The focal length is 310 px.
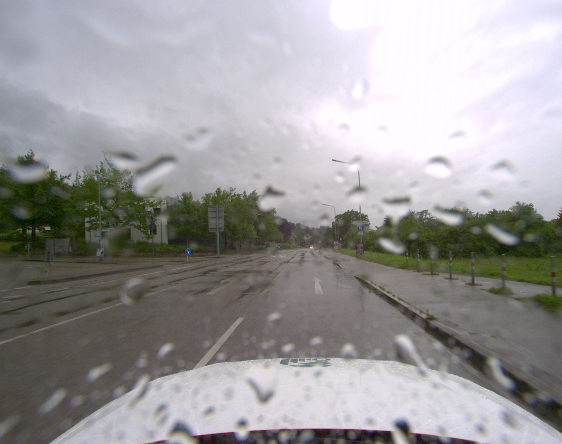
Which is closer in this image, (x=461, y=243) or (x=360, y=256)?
(x=360, y=256)

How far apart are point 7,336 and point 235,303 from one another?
4.22m

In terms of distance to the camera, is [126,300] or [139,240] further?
[139,240]

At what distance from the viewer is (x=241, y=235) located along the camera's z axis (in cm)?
5520

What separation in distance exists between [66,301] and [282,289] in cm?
615

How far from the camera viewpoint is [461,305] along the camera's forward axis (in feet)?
20.0

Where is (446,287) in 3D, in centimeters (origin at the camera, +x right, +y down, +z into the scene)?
(470, 182, 839)

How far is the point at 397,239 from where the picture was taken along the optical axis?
51.1 meters

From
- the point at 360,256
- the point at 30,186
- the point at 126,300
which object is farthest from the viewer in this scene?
the point at 30,186

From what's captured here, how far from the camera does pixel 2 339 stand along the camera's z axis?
533 centimetres

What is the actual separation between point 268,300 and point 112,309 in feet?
12.3

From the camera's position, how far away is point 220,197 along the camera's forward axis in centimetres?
5617

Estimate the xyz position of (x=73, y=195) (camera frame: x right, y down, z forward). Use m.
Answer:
(-26.07, -3.18, 41.34)

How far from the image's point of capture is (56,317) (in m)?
6.77

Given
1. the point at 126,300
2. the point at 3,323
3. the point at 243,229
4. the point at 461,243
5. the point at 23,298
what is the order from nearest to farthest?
the point at 3,323 → the point at 126,300 → the point at 23,298 → the point at 461,243 → the point at 243,229

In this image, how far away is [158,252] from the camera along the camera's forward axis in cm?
4687

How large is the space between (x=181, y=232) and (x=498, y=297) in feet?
162

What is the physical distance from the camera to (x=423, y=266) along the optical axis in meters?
13.6

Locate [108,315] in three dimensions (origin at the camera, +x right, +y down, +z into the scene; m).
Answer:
(-3.76, 2.03, 6.95)

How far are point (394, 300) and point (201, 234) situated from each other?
49.2m

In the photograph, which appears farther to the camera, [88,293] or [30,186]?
[30,186]

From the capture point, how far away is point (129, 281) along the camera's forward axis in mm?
14073

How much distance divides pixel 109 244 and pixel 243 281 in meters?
49.4
